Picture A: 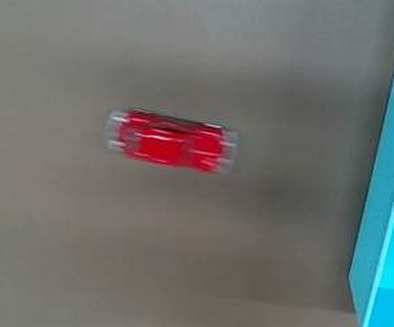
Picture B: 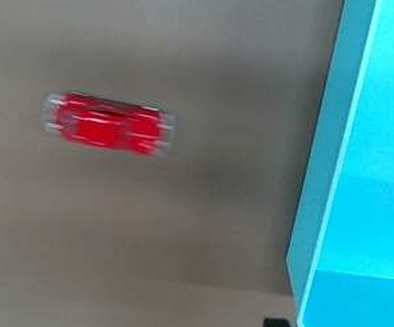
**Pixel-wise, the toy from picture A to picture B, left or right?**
left

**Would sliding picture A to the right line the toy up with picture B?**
no

